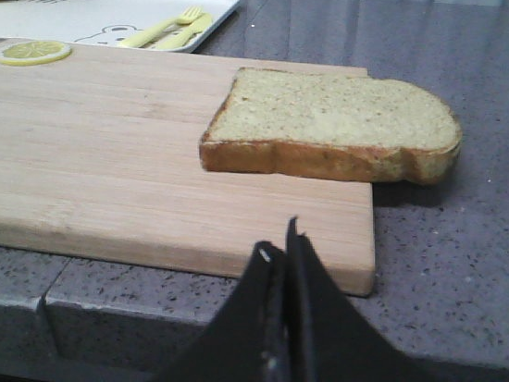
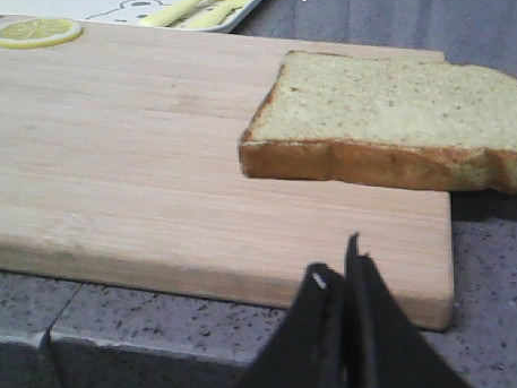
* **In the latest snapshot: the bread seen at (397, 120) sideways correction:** 3 centimeters right.
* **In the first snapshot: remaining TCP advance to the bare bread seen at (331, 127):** 15 centimeters.
